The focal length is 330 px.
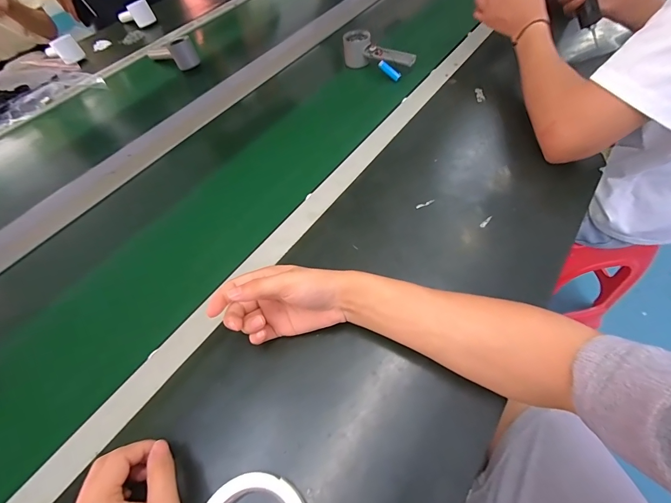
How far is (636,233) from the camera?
2.062 ft

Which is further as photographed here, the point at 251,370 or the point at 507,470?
the point at 507,470

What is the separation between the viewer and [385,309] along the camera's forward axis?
0.352m

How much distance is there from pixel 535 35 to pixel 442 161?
248mm

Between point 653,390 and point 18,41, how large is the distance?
5.313ft

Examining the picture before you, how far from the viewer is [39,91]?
713 millimetres

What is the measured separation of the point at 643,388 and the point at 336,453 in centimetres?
25.3

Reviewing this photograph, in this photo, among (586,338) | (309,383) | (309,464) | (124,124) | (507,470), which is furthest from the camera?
(124,124)

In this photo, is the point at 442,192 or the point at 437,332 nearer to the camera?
the point at 437,332

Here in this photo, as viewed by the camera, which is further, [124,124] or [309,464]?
[124,124]

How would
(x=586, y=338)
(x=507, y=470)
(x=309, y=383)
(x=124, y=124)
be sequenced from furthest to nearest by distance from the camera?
(x=124, y=124) > (x=507, y=470) > (x=309, y=383) > (x=586, y=338)

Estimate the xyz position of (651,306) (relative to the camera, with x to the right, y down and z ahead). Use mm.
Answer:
(984, 172, 1060)

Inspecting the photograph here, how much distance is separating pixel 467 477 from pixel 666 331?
3.743 feet

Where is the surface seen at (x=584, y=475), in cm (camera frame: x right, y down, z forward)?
(31.3, 28.2, 43.4)

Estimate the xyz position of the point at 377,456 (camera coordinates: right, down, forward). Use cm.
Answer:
(4.0, 19.6, 32.8)

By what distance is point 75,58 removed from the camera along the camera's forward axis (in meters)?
0.837

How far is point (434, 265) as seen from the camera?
0.463m

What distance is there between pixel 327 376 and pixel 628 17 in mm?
795

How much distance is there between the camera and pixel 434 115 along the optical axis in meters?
0.583

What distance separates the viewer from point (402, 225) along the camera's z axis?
47.2cm

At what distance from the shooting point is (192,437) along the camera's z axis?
1.129ft

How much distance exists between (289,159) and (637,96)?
0.549m

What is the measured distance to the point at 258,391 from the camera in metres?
0.359
